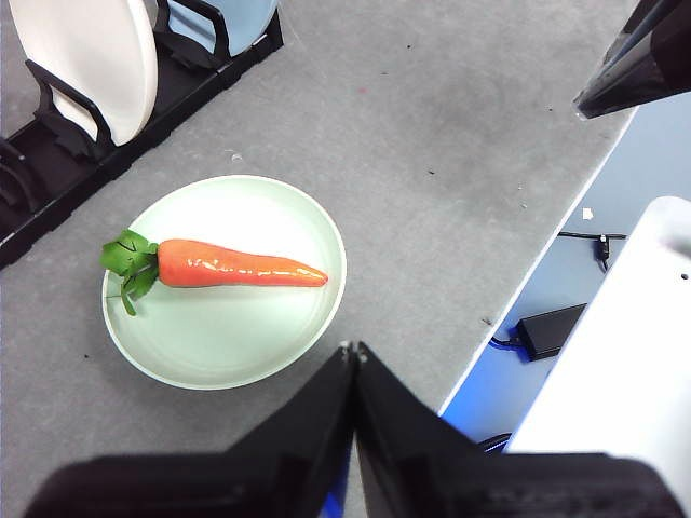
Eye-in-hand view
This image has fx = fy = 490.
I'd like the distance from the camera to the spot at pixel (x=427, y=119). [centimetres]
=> 52.0
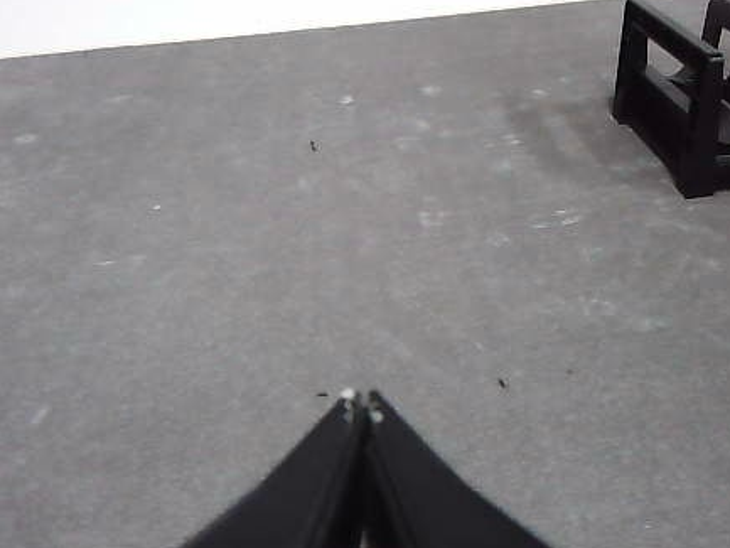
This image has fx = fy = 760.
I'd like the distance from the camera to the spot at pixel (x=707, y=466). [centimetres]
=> 26.5
